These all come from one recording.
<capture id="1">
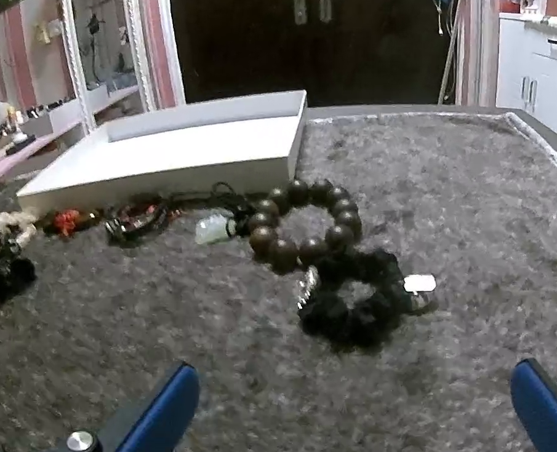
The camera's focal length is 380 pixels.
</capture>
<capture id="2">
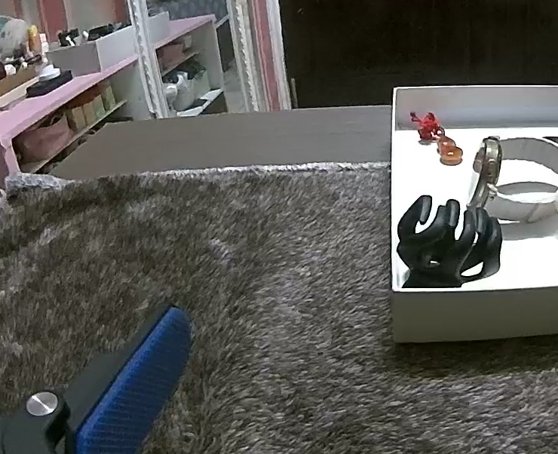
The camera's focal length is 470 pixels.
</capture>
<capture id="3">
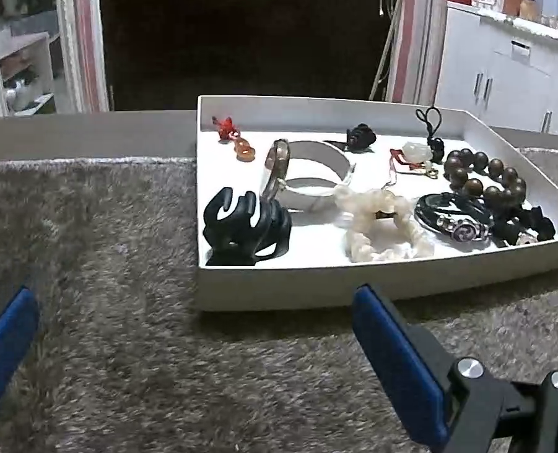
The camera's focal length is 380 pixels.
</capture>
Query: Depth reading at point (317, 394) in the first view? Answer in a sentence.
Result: Point (317, 394) in the first view sits 15.6 centimeters from the camera.
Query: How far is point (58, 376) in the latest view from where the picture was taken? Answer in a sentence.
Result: Along the camera's viewing axis, point (58, 376) in the latest view is 14.7 centimeters out.
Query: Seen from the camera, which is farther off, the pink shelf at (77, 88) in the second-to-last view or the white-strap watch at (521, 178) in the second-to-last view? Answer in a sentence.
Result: Between the white-strap watch at (521, 178) in the second-to-last view and the pink shelf at (77, 88) in the second-to-last view, the one that lies farther from the camera is the pink shelf.
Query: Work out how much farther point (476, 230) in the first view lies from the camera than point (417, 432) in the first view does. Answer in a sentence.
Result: Relative to the camera, point (476, 230) in the first view is deeper than point (417, 432) in the first view by 10.9 centimeters.
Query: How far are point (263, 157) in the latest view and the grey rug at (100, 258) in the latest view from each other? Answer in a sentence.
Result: The grey rug at (100, 258) in the latest view lies at a distance from point (263, 157) in the latest view of about 17.3 centimeters.
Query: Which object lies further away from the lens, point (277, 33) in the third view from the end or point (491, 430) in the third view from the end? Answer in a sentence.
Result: Ranking point (277, 33) in the third view from the end and point (491, 430) in the third view from the end by depth, the farther comes out as point (277, 33) in the third view from the end.
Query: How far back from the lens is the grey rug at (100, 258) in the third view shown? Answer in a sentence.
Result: From where the picture was taken, the grey rug at (100, 258) in the third view shown is about 21.3 centimeters away.
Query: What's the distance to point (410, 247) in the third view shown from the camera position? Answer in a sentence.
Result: Point (410, 247) in the third view shown sits 25.3 centimeters from the camera.
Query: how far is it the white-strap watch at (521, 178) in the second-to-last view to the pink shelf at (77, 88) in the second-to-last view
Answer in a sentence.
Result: The white-strap watch at (521, 178) in the second-to-last view and the pink shelf at (77, 88) in the second-to-last view are 125.4 centimeters apart.
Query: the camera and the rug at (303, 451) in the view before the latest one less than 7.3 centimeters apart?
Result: no
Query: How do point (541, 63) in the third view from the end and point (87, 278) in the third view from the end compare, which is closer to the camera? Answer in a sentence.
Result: Between point (87, 278) in the third view from the end and point (541, 63) in the third view from the end, the nearer to the camera turns out to be point (87, 278) in the third view from the end.
